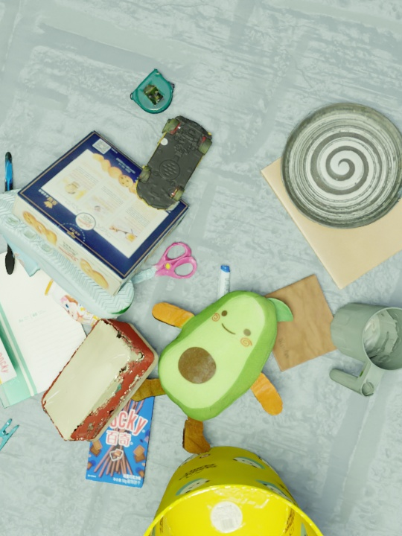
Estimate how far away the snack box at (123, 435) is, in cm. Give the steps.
Opposite edges: (147, 395), (136, 487)
Real span parallel to the image plane ≈ 13.5 cm
Span in pixels = √((147 − 136)² + (487 − 395)²) = 93 px
Focal length ≈ 680 px
Distance from the camera = focal length × real span ÷ span in pixels = 680 × 13.5 ÷ 93 = 98.7 cm
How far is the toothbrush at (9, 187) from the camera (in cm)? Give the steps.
Opposite edges: (10, 152), (9, 274)
Real span parallel to the image plane ≈ 17.8 cm
Span in pixels = √((10 − 9)² + (274 − 152)²) = 122 px
Distance from the camera = focal length × real span ÷ span in pixels = 680 × 17.8 ÷ 122 = 99.2 cm
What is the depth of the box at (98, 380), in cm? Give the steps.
Opposite edges: (136, 329), (58, 433)
Real span parallel to the image plane ≈ 17.9 cm
Span in pixels = √((136 − 58)² + (433 − 329)²) = 130 px
Distance from the camera = focal length × real span ÷ span in pixels = 680 × 17.9 ÷ 130 = 93.6 cm
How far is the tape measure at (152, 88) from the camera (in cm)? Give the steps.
Opposite edges: (168, 80), (141, 108)
Real span parallel to the image plane ≈ 5.6 cm
Span in pixels = √((168 − 141)² + (108 − 80)²) = 39 px
Distance from the camera = focal length × real span ÷ span in pixels = 680 × 5.6 ÷ 39 = 97.6 cm
